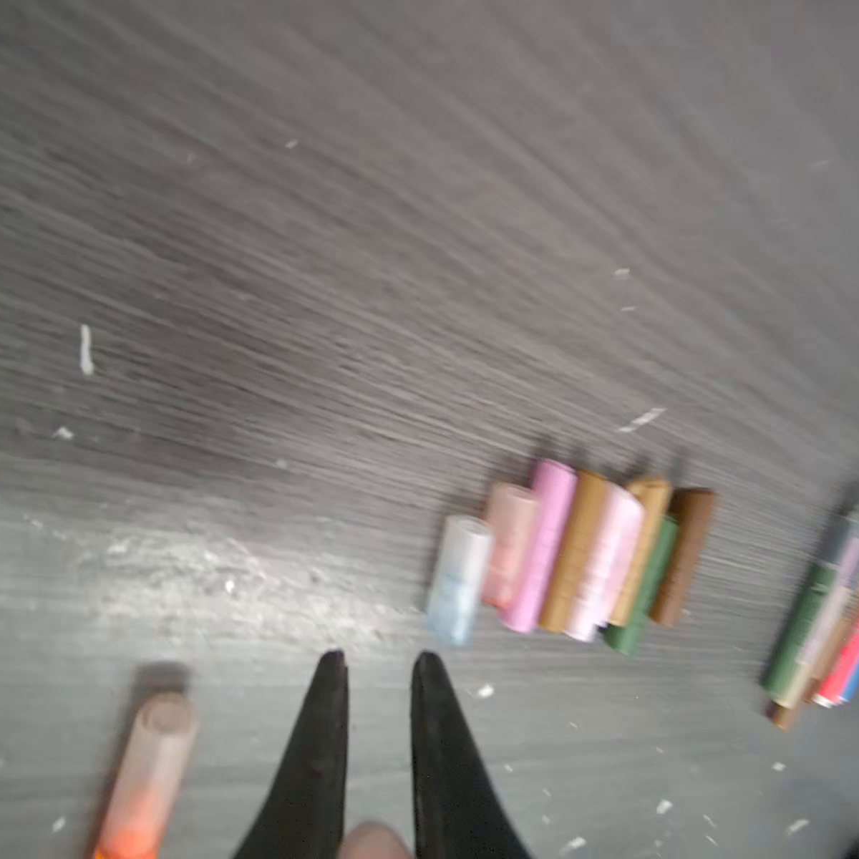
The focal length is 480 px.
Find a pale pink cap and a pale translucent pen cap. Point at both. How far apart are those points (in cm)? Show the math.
Pale pink cap: at (552, 484), depth ≈ 16.1 cm
Pale translucent pen cap: at (165, 720), depth ≈ 12.6 cm
Difference across the image ≈ 12.6 cm
Depth difference = 16.1 - 12.6 = 3.5 cm
Distance = √(difference across the image² + depth difference²) = √(12.6² + 3.5²) = 13.1 cm
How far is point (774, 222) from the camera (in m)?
0.20
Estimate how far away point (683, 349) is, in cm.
19.0
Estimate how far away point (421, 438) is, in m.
0.15
